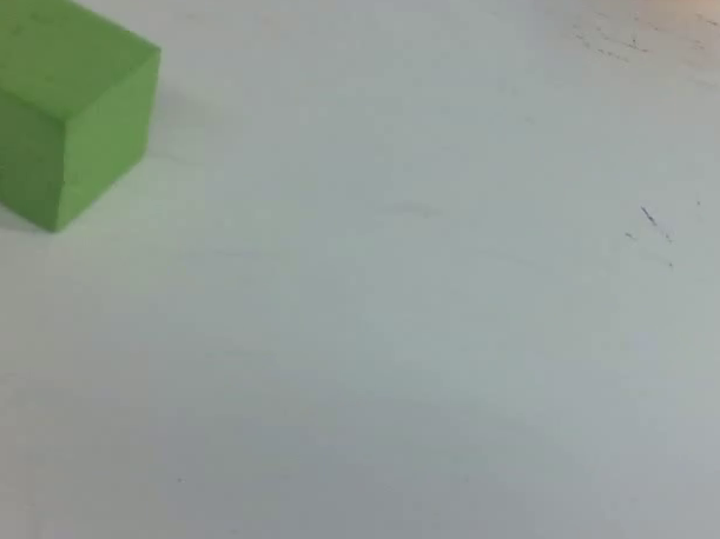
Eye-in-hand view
Seen from the camera, the spot at pixel (565,153) lies at a depth of 12.5 inches.
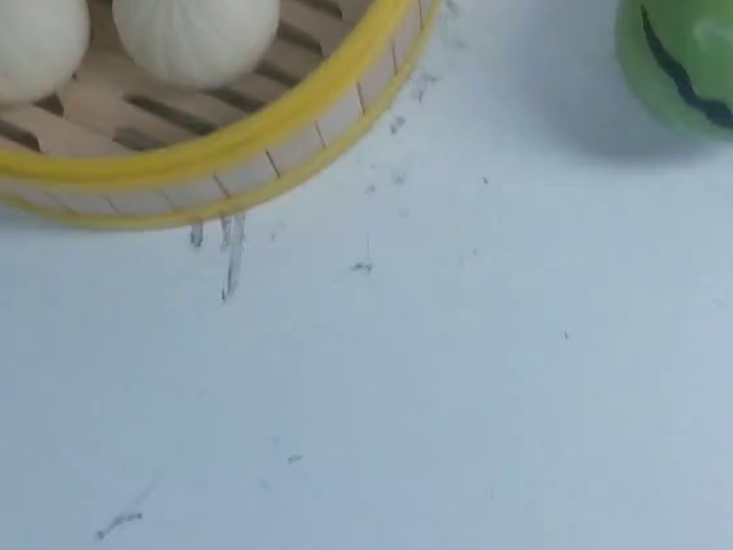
Seen from the camera, the spot at pixel (34,86) lies at a depth of 15.2 inches.
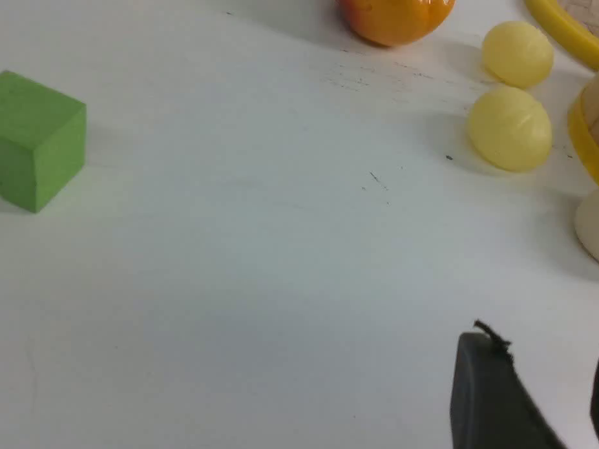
Seen from the camera, the spot at pixel (510,115) lies at a depth of 13.3 inches.
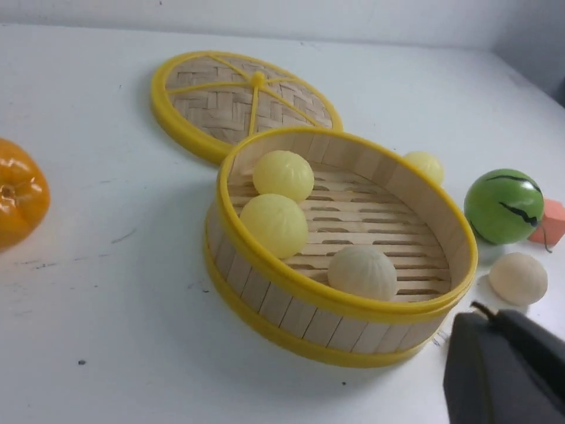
Seen from the camera, the spot at pixel (345,19) lies at a depth of 33.5 inches.
